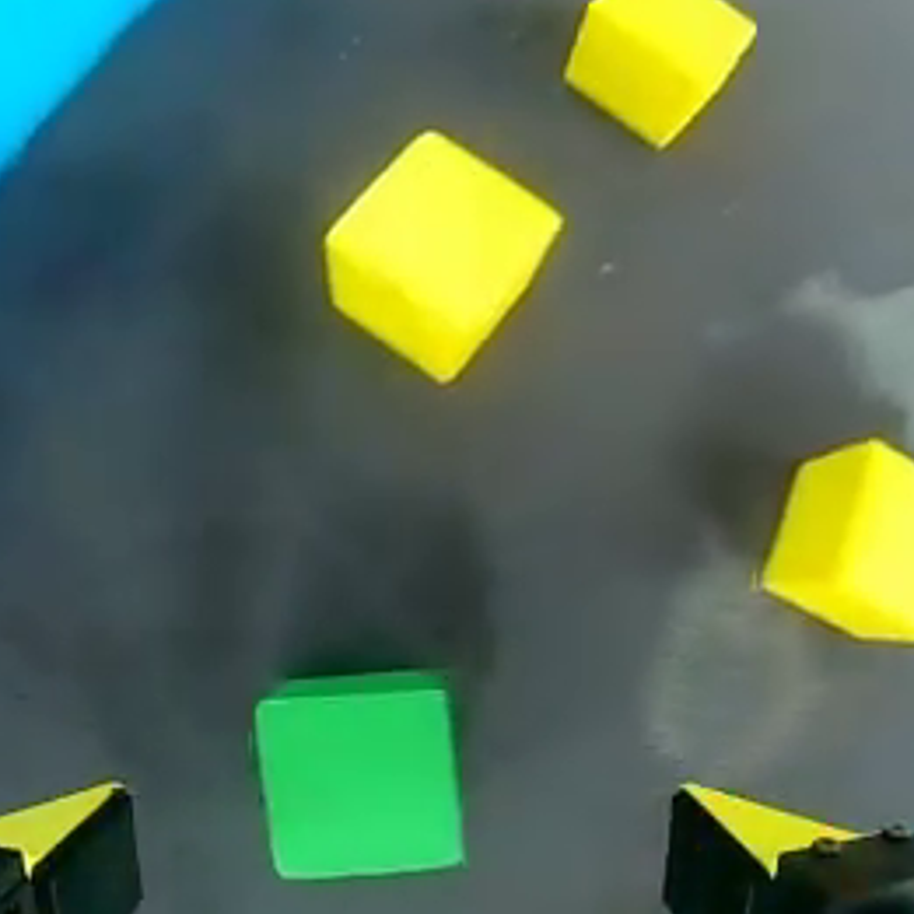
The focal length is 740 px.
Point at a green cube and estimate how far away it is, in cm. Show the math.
Location: (362, 775)
Endpoints: (261, 786), (460, 766)
Size in the image = sqrt((460 - 261)^2 + (786 - 766)^2) = 200 px
True size ≈ 3.0 cm
Depth = focal length * true size / size in the image = 740 * 3.0 / 200 = 11.1 cm
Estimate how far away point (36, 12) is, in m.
0.114
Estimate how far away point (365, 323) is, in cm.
14.0
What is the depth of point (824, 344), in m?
0.146
